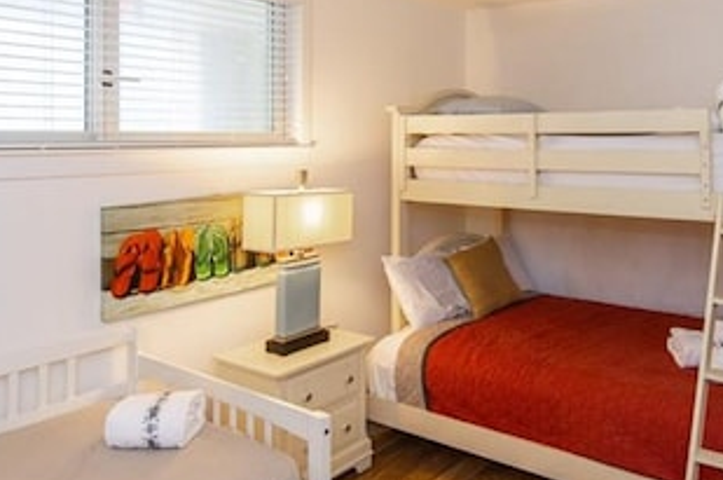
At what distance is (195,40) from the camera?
3319 mm

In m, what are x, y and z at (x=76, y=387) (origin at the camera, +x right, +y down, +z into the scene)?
(-1.05, 0.57, 2.82)

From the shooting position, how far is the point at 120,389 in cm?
291

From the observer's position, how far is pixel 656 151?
2.66 meters

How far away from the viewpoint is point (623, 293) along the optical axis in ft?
13.2

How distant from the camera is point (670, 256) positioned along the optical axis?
3817 mm

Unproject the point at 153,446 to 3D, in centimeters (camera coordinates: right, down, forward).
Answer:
(-64, 65, 229)

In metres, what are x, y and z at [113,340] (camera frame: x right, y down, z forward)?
(-0.93, 0.40, 2.87)

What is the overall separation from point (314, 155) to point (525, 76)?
1.63 meters

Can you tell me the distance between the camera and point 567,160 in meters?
2.94

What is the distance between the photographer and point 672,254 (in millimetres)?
3809

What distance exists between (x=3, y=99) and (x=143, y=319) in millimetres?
934

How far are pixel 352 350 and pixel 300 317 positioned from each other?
0.91ft

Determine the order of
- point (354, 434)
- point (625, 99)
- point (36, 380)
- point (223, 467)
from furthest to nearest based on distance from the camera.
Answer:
point (625, 99), point (354, 434), point (36, 380), point (223, 467)

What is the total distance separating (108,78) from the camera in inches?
119

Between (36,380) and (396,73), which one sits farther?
(396,73)

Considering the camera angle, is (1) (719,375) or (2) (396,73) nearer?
(1) (719,375)

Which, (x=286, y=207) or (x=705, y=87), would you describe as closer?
(x=286, y=207)

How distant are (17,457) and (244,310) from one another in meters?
1.28

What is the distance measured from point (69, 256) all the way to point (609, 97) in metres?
3.00

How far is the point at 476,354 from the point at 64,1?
2.14 m

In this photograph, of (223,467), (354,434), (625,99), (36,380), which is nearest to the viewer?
(223,467)

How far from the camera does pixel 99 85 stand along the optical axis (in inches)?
118
